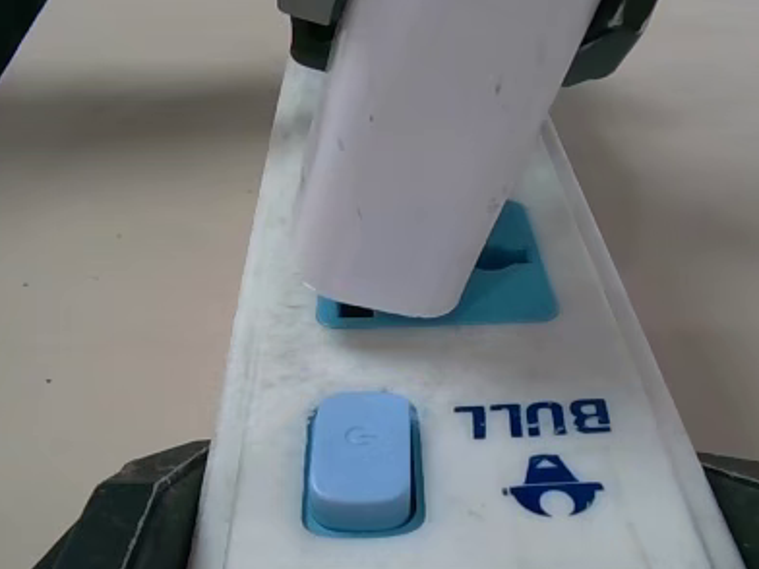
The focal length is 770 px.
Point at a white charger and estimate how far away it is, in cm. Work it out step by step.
Position in the image: (442, 119)
Edge pixels: (333, 53), (534, 145)
Span in pixels = √((534 − 333)² + (145 − 53)²) = 221 px
True span ≈ 2.5 cm
Depth = focal length × true span / span in pixels = 770 × 2.5 / 221 = 8.7 cm
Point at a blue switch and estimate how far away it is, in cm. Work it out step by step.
Position in the image: (359, 463)
Edge pixels: (306, 463), (419, 463)
Span in pixels = 419 − 306 = 113 px
True span ≈ 1.2 cm
Depth = focal length × true span / span in pixels = 770 × 1.2 / 113 = 8.2 cm
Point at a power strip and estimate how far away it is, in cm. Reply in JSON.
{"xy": [452, 459], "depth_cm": 8.4}
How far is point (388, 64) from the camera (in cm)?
8.2
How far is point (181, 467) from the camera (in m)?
0.08
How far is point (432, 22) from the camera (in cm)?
7.8
